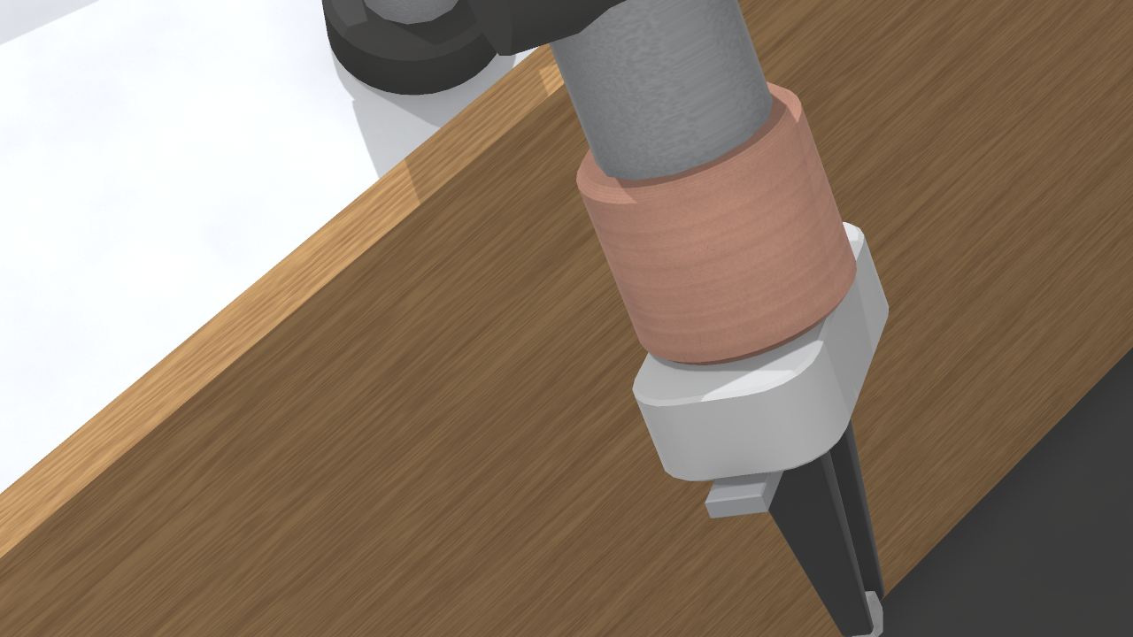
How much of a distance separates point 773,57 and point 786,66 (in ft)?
0.069

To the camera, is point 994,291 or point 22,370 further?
point 994,291

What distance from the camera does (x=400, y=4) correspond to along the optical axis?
111.9 centimetres

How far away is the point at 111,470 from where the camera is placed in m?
0.909

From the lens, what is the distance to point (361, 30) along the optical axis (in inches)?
44.46

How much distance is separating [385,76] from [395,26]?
0.079 feet

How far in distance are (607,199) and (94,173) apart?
53.6cm

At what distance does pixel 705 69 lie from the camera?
633 millimetres

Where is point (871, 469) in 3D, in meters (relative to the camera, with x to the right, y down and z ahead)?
(0.214, 0.106, 1.747)

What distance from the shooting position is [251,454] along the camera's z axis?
3.244 feet

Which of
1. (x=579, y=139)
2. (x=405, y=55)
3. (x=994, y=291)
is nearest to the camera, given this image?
(x=579, y=139)

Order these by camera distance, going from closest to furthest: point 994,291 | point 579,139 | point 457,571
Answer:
point 579,139, point 457,571, point 994,291

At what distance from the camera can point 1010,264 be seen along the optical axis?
167.6cm

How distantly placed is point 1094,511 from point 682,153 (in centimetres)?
151.4

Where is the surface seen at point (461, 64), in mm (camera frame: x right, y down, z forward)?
(-48, -117, 1138)

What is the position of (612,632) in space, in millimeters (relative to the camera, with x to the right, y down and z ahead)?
(28, 192, 1522)

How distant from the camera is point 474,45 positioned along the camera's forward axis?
113.4cm

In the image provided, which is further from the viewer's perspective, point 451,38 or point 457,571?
point 457,571

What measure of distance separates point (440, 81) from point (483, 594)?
30.0 cm

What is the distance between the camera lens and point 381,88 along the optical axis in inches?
45.25

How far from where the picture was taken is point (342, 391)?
3.329 feet

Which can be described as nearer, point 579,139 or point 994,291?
point 579,139
